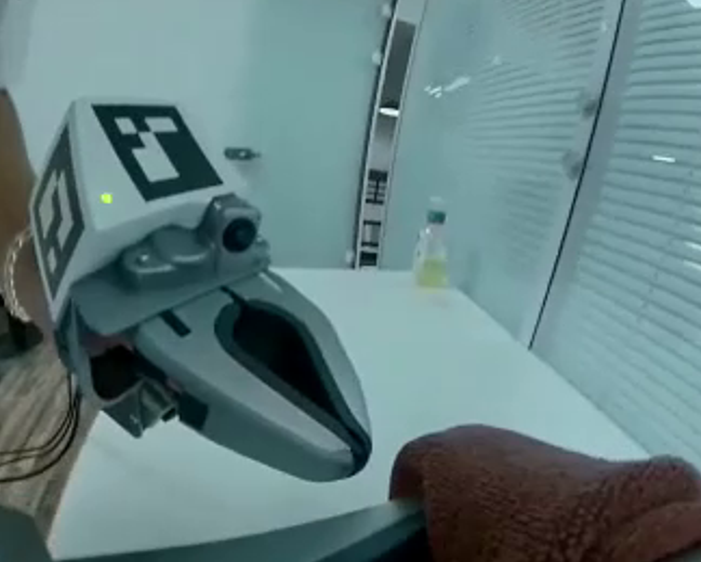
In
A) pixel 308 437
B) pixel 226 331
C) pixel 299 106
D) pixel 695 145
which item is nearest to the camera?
pixel 308 437

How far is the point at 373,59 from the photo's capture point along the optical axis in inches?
75.11

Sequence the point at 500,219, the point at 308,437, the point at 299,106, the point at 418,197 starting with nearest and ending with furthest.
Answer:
1. the point at 308,437
2. the point at 500,219
3. the point at 418,197
4. the point at 299,106

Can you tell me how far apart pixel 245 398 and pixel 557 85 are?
0.637m

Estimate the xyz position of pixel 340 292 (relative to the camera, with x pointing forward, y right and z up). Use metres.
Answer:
(0.653, -0.019, -0.023)

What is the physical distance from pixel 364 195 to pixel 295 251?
0.570m

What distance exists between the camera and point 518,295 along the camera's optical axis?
1.801 feet

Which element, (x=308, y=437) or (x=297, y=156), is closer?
(x=308, y=437)

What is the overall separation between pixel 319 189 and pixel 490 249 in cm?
164.8

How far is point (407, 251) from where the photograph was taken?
1.145m

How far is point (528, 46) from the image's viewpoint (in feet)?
1.752

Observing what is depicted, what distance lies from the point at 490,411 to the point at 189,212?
33.0 cm

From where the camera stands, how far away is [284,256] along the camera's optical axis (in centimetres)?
226.2

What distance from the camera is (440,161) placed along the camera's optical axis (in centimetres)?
91.8

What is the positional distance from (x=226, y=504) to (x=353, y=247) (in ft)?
6.711

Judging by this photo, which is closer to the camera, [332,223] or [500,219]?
[500,219]

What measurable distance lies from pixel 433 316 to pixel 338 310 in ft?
0.550

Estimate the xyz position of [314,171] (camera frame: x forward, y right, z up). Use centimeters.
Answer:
(211.0, -23.7, 67.0)

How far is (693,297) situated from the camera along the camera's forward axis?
0.226 m

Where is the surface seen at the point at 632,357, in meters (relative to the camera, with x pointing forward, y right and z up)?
(0.300, 0.350, -0.090)

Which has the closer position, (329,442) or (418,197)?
(329,442)

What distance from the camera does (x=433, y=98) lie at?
0.991 m

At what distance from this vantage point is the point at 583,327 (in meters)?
0.391
